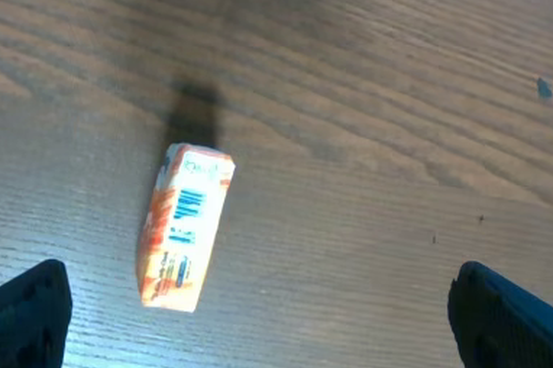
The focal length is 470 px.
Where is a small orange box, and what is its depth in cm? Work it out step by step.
Location: (197, 171)
Edges: (160, 305), (202, 147)
Apparent span = sqrt((202 - 160)^2 + (305 - 147)^2) = 163 px
Real span: about 7.4 cm
Distance = focal length * real span / apparent span = 470 * 7.4 / 163 = 21.3 cm
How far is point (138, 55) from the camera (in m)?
0.26
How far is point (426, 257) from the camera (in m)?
0.30
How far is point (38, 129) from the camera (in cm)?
24.9
